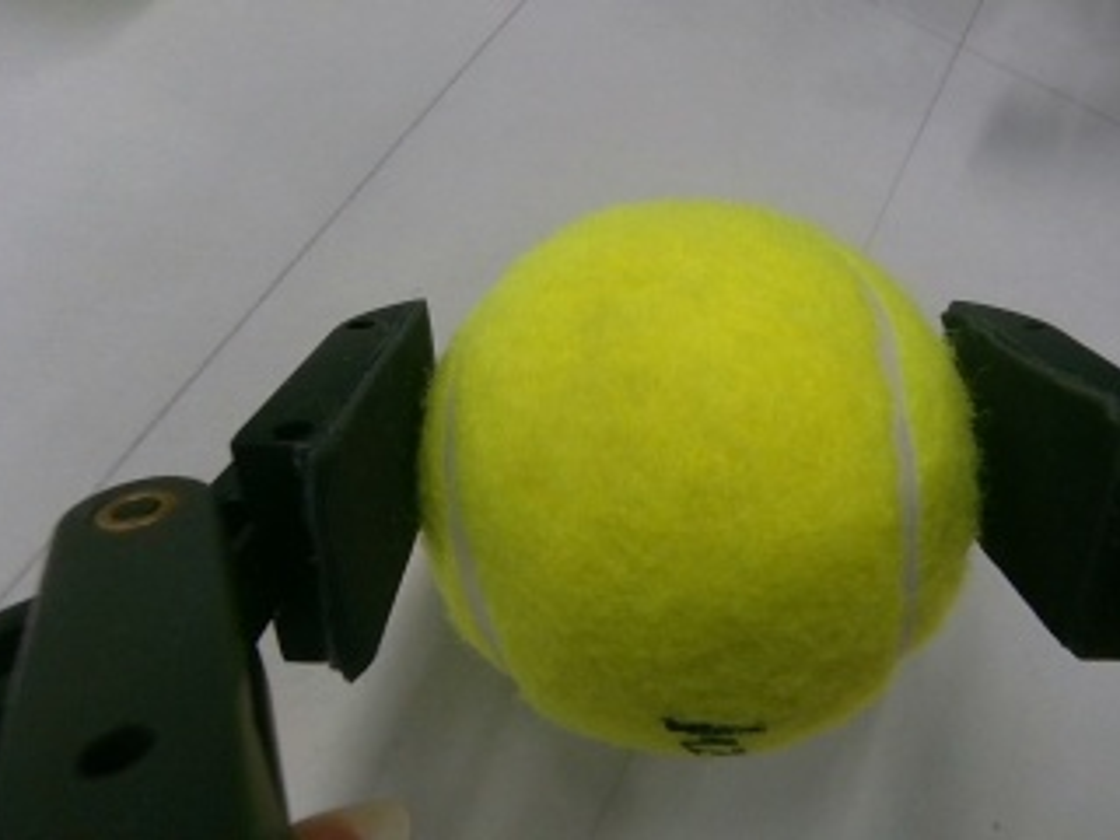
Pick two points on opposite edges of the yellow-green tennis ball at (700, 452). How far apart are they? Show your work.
Actual span ≈ 5.2 cm
Edge pixels: (700, 204), (700, 754)
Span in the image = 754 - 204 = 550 px
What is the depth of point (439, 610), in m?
0.12
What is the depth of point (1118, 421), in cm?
7.4
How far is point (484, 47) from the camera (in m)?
0.16
